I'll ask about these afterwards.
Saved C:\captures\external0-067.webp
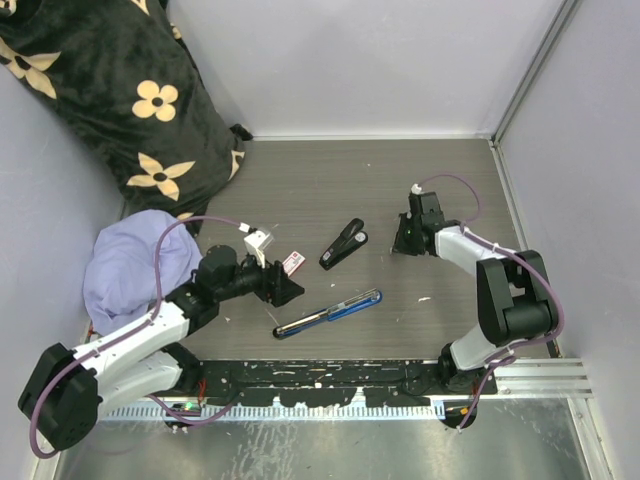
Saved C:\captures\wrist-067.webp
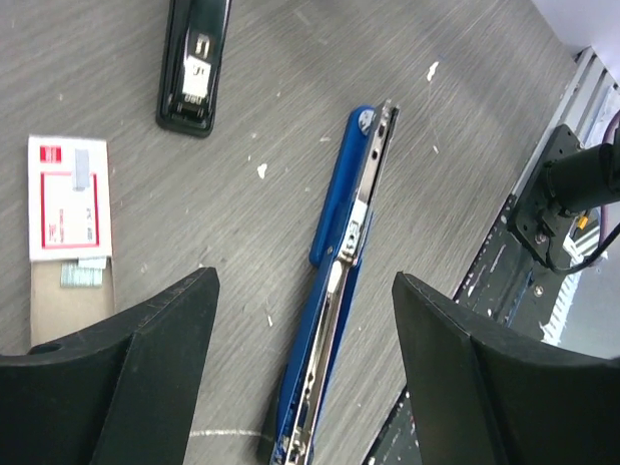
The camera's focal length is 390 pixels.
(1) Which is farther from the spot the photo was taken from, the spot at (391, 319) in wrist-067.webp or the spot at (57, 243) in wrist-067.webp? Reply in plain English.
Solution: Looking at the spot at (391, 319) in wrist-067.webp and the spot at (57, 243) in wrist-067.webp, the one further back is the spot at (391, 319) in wrist-067.webp.
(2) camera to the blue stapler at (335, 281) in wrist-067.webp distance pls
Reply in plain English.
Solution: Relative to the camera, the blue stapler at (335, 281) in wrist-067.webp sits at a depth of 0.265 meters.
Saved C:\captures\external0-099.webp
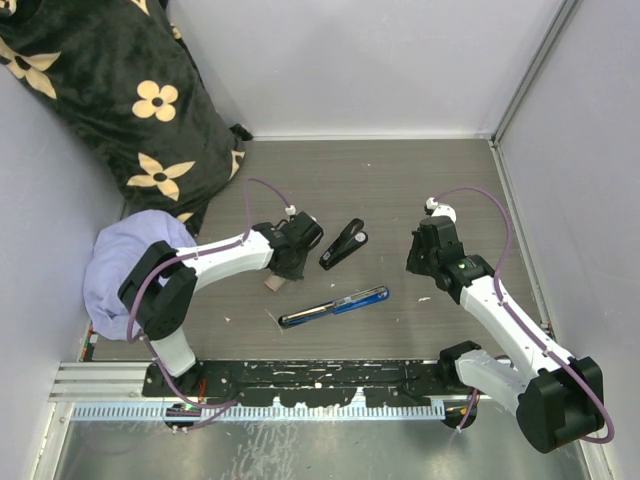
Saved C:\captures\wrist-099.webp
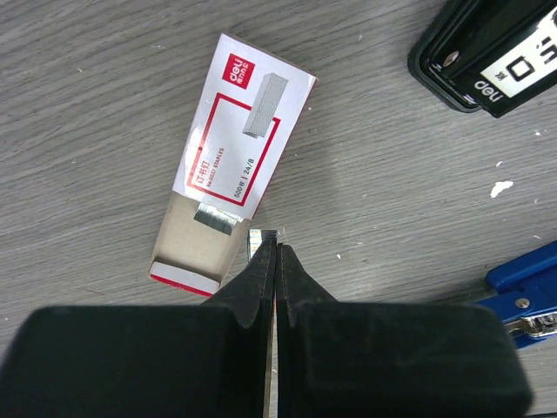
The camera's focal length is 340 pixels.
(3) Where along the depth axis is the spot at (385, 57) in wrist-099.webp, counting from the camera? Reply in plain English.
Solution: The depth at the spot at (385, 57) in wrist-099.webp is 0.134 meters.
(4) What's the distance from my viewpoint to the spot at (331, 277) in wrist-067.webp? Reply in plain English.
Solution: Along the camera's viewing axis, the spot at (331, 277) in wrist-067.webp is 0.265 meters out.
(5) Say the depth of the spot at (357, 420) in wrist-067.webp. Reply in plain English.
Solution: The camera sees the spot at (357, 420) in wrist-067.webp at a depth of 0.274 meters.
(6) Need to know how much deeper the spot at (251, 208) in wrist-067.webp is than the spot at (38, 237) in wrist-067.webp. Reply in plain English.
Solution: The spot at (251, 208) in wrist-067.webp is farther from the camera than the spot at (38, 237) in wrist-067.webp by 0.073 meters.
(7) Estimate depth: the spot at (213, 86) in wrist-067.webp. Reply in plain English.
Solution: The estimated depth of the spot at (213, 86) in wrist-067.webp from the camera is 0.242 meters.
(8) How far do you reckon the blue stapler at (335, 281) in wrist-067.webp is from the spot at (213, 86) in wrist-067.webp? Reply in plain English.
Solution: From the blue stapler at (335, 281) in wrist-067.webp to the spot at (213, 86) in wrist-067.webp it is 0.146 meters.
